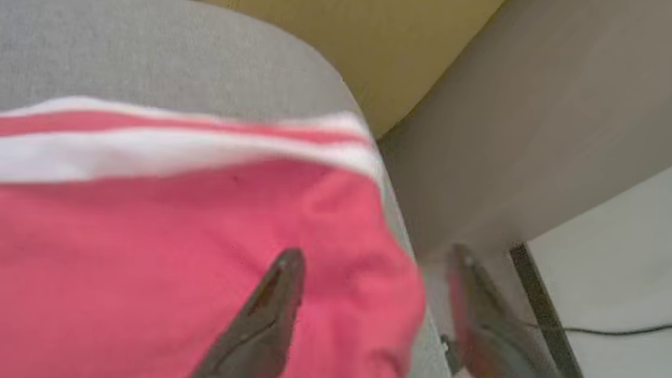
* **range to the grey sofa seat located at column 5, row 28:** 21.8 centimetres
* **real distance the point at column 200, row 74 to the point at column 577, row 289:** 68.1 centimetres
* **camera range to the point at column 284, row 73:** 29.8 centimetres
* **depth order the point at column 645, row 66 vs the point at column 667, row 337 - farther:** the point at column 667, row 337
